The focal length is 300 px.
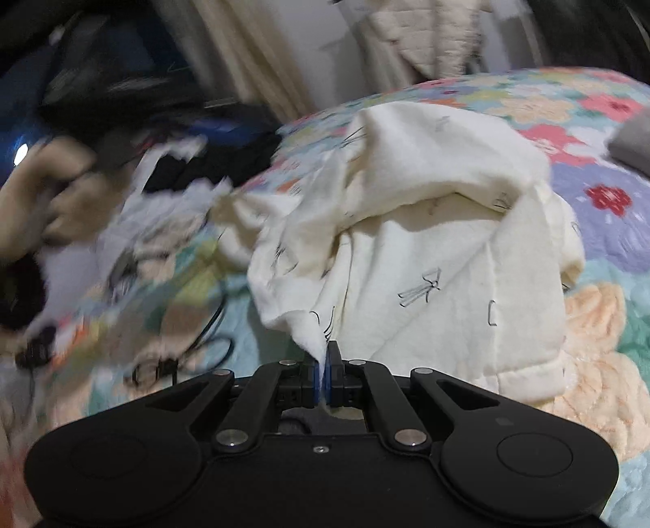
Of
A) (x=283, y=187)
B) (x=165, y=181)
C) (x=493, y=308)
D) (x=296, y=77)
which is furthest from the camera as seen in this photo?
(x=296, y=77)

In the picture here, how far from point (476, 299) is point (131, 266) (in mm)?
582

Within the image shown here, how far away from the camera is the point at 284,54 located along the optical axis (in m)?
1.393

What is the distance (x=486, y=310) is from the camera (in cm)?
12.2

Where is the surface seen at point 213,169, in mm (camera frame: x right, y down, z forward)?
(-243, -260, 630)

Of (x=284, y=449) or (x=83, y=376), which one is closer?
(x=284, y=449)

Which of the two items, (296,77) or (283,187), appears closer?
(283,187)

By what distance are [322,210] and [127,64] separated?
1838 millimetres

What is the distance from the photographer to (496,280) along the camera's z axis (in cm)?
12.4

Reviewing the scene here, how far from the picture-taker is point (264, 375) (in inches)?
3.59

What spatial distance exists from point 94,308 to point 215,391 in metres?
0.648

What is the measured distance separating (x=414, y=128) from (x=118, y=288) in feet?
1.963

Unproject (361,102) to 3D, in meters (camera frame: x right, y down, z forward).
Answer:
(0.144, -0.617, 0.901)

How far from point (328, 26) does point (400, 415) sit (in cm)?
193.7

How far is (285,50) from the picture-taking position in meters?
1.397

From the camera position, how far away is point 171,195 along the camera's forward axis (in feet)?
1.791

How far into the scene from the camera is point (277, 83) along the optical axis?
1.337 meters

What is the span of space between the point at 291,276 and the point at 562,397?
0.170m

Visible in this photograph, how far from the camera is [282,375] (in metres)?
0.095

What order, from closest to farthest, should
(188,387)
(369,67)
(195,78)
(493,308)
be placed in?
(188,387) → (493,308) → (369,67) → (195,78)

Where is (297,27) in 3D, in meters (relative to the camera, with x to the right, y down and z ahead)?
(-0.133, -1.537, 1.332)

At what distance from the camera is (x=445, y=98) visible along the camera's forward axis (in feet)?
1.848

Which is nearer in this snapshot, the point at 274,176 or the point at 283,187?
the point at 283,187
